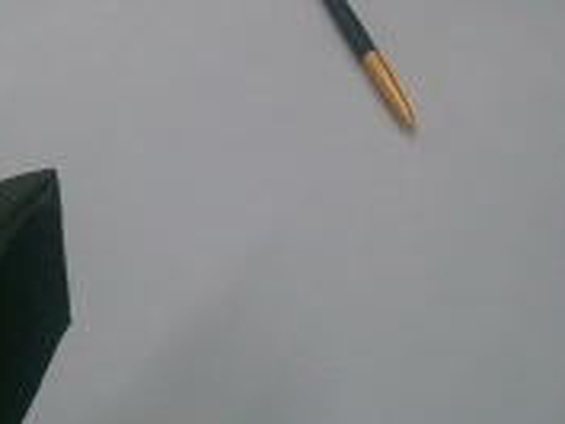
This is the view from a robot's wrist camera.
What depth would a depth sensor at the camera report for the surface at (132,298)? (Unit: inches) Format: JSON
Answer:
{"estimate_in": 7.7}
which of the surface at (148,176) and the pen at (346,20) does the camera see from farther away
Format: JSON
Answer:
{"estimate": "pen at (346,20)"}
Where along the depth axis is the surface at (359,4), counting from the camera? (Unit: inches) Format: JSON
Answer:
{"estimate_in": 12.1}
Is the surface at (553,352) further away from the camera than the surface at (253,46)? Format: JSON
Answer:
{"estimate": false}
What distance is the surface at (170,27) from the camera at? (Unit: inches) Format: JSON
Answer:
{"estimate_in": 10.8}
